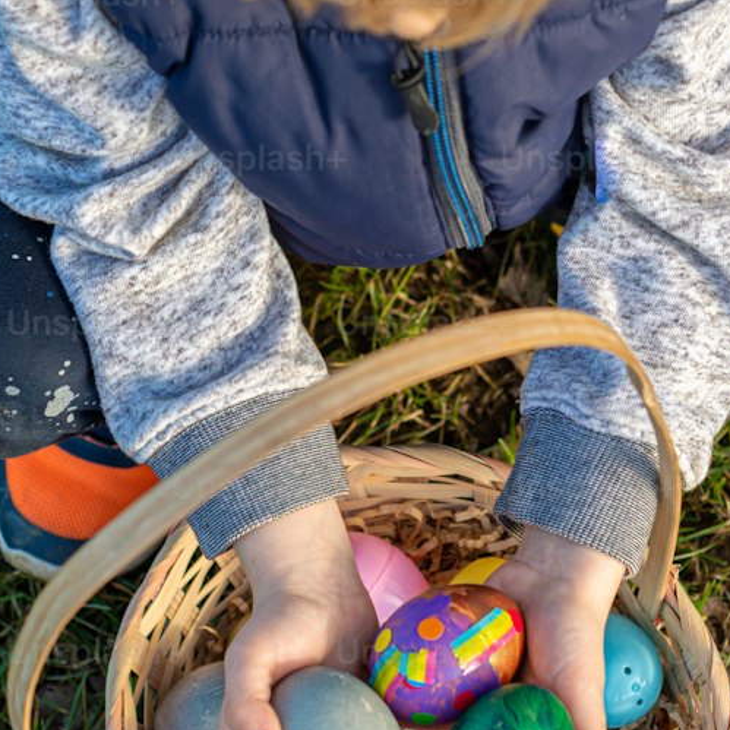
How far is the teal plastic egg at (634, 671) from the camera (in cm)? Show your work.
Edge pixels: (616, 612), (615, 729)
True span ≈ 15.5 cm
Span in pixels = sqrt((616 - 615)^2 + (729 - 612)^2) = 117 px
Focal length ≈ 1780 px
Distance = focal length * true span / span in pixels = 1780 * 15.5 / 117 = 235.8 cm
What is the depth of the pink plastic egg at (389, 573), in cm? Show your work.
Edge pixels: (352, 533), (387, 621)
True span ≈ 12.9 cm
Span in pixels = sqrt((387 - 352)^2 + (621 - 533)^2) = 95 px
Distance = focal length * true span / span in pixels = 1780 * 12.9 / 95 = 241.7 cm
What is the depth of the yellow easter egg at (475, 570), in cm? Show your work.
Edge pixels: (448, 582), (502, 562)
True span ≈ 7.9 cm
Span in pixels = sqrt((502 - 448)^2 + (582 - 562)^2) = 58 px
Distance = focal length * true span / span in pixels = 1780 * 7.9 / 58 = 242.4 cm
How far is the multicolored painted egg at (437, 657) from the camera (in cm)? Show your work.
Edge pixels: (370, 654), (523, 654)
True span ≈ 18.6 cm
Span in pixels = 523 - 370 = 153 px
Distance = focal length * true span / span in pixels = 1780 * 18.6 / 153 = 216.4 cm
